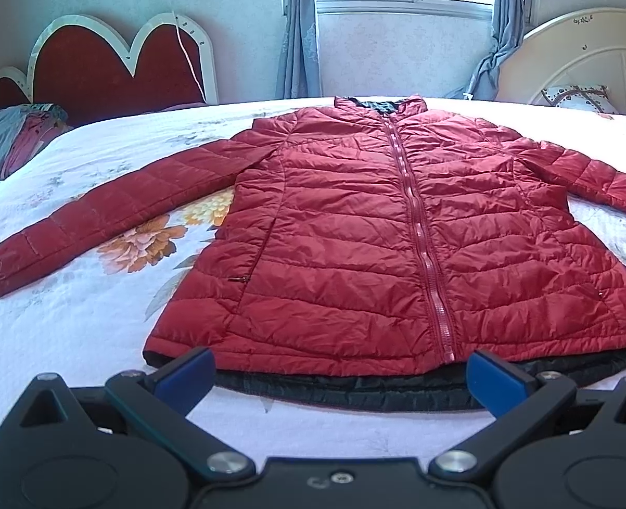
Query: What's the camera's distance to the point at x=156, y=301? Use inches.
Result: About 14.1 in
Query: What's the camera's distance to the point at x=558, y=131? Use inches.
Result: About 27.1 in
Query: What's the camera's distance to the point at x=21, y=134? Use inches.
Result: About 50.9 in
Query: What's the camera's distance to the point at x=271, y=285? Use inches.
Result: About 13.6 in
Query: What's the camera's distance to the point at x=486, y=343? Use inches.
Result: About 10.7 in
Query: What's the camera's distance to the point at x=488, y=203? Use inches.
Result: About 17.3 in
